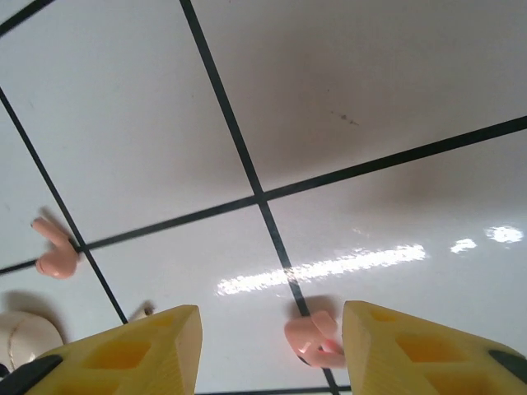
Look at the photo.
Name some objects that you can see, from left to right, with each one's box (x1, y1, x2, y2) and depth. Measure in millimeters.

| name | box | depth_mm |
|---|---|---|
| pink earbud | [31, 217, 78, 279] | 158 |
| pink earbud | [284, 311, 346, 368] | 138 |

